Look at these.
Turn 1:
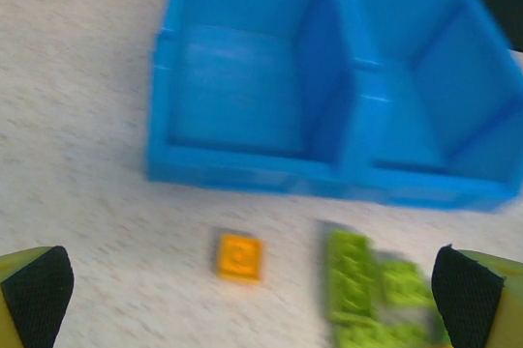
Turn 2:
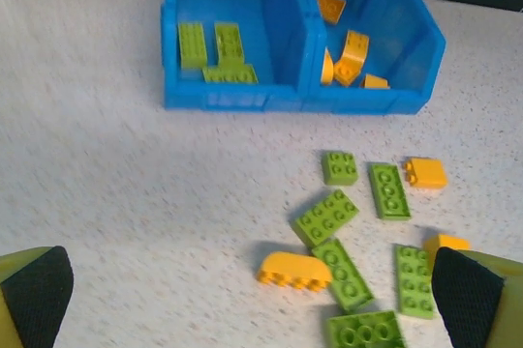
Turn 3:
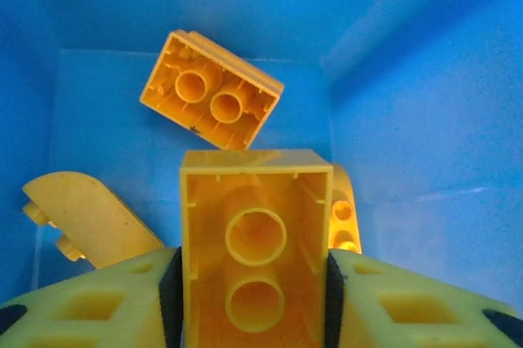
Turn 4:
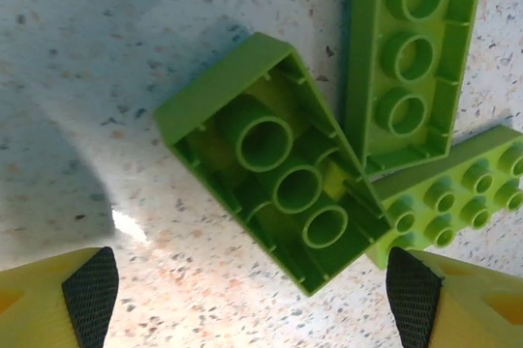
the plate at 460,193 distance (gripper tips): 8 cm
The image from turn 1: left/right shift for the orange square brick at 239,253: Left: 1 cm
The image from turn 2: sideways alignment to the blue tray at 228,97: Left: 3 cm
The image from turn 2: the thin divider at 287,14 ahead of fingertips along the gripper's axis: 39 cm
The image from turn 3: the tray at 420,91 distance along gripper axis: 5 cm
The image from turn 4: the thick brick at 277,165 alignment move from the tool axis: Right: 1 cm, up: 3 cm
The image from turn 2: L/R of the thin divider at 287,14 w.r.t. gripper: Right
